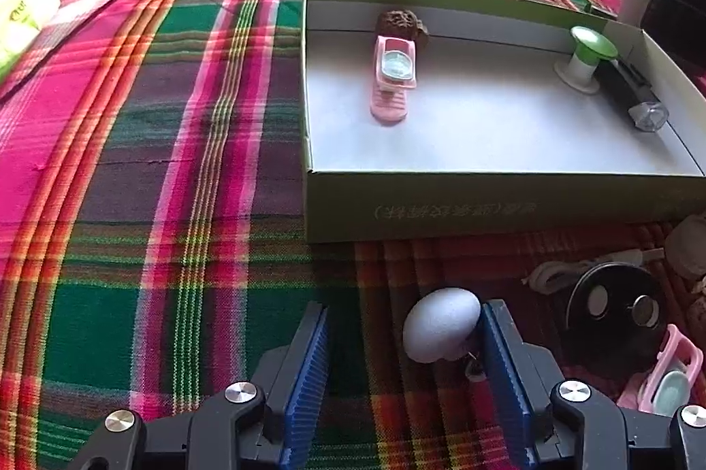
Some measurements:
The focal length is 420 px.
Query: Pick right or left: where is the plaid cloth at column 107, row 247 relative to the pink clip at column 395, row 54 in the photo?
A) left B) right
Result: A
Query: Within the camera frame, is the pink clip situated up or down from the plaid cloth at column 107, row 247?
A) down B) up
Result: B
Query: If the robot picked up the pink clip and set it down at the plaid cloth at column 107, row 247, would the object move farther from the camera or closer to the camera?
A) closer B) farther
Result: A
